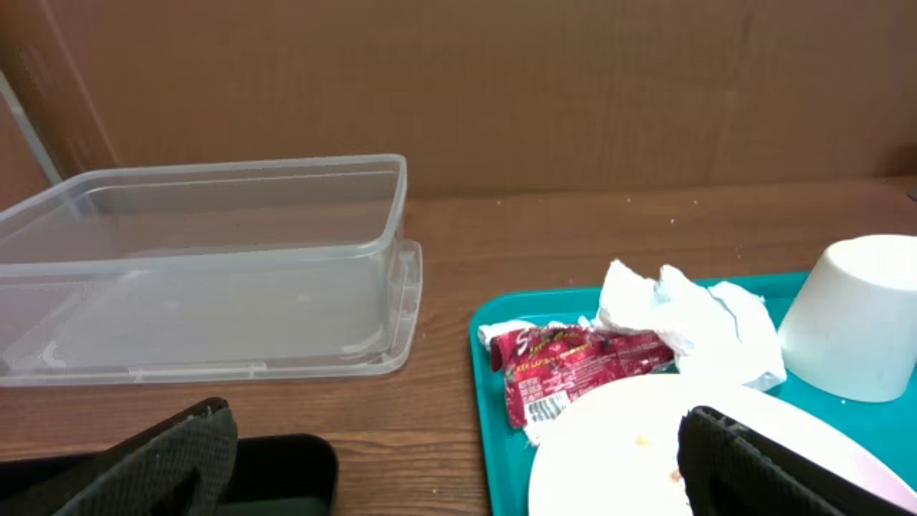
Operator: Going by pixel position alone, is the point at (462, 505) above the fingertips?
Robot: No.
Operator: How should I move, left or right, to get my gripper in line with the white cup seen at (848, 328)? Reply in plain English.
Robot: The white cup seen at (848, 328) lies to the gripper's right.
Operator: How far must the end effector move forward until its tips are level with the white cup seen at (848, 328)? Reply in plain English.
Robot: The approach-axis offset between the TCP and the white cup seen at (848, 328) is 164 millimeters.
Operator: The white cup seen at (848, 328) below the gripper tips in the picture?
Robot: No.
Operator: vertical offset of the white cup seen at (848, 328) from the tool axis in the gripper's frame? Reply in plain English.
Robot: The gripper's vertical error to the white cup seen at (848, 328), expressed in its own frame, is 89 millimeters down.
